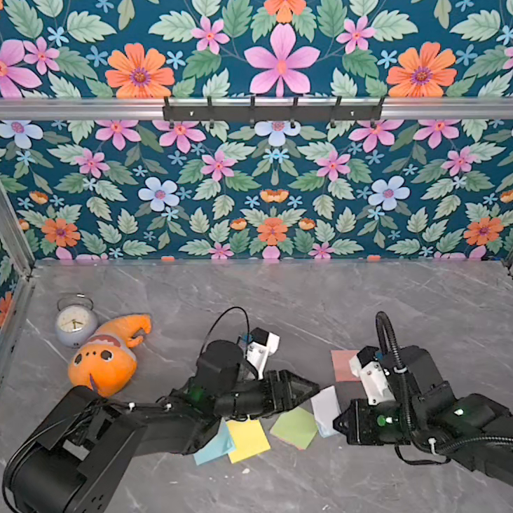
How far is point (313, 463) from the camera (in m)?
0.92
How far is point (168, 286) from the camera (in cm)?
118.5
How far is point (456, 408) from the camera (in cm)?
61.3
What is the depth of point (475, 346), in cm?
108.1
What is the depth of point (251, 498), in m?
0.88
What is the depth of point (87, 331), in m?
1.04
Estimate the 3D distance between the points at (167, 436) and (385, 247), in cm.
79.9
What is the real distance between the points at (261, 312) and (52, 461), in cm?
67.9
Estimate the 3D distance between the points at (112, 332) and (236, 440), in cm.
32.5
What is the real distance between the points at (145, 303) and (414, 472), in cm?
65.3
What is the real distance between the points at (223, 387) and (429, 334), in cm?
54.6
